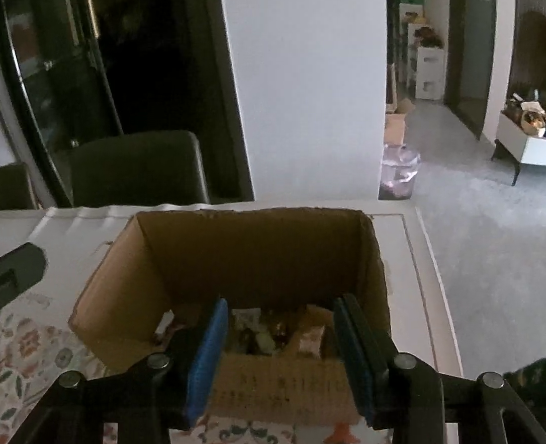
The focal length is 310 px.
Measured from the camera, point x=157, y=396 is 64 millimetres away.
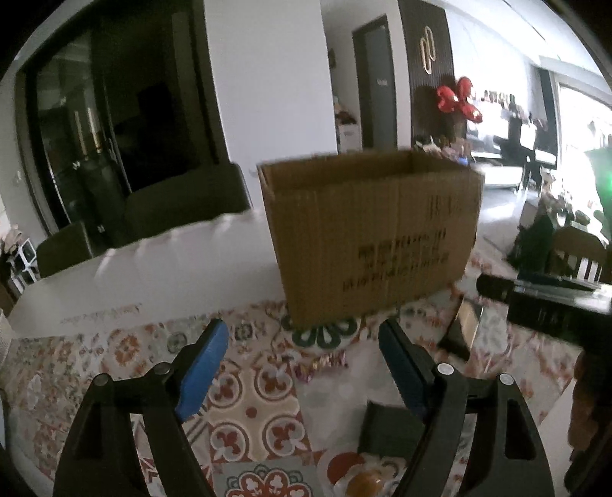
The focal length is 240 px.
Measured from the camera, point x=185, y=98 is 986 millimetres away.
